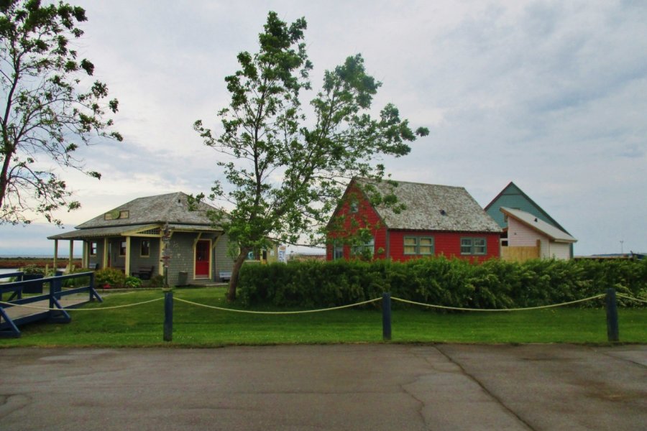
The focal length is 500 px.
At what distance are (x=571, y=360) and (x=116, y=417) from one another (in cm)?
735

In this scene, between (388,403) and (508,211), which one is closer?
(388,403)

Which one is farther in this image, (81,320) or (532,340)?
(81,320)

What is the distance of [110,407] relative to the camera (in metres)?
6.09

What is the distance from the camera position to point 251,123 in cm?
1617

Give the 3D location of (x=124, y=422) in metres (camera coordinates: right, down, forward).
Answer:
(-2.20, 2.29, 5.55)

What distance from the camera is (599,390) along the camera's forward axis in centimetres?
688

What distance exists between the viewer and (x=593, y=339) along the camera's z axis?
11031 mm

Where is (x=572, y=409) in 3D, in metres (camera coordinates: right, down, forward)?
(2.98, 2.33, 6.03)

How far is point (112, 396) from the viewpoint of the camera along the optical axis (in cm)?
658

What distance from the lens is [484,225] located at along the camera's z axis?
33656 mm

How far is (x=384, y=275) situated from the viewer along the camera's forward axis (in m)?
16.3

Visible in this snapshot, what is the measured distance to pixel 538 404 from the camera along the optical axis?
20.4 ft

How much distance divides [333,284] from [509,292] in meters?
6.04

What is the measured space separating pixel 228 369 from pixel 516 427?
4.47 metres

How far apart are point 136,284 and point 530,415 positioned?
75.0 ft

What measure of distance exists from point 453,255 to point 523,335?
614 cm

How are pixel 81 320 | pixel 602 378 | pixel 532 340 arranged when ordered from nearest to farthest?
pixel 602 378, pixel 532 340, pixel 81 320

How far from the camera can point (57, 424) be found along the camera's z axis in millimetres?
5504

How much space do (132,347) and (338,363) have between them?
4.45 meters

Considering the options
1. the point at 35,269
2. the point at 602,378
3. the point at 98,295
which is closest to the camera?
the point at 602,378

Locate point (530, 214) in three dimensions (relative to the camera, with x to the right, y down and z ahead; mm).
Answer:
(17794, -93, 43344)

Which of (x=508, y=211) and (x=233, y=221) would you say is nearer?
(x=233, y=221)
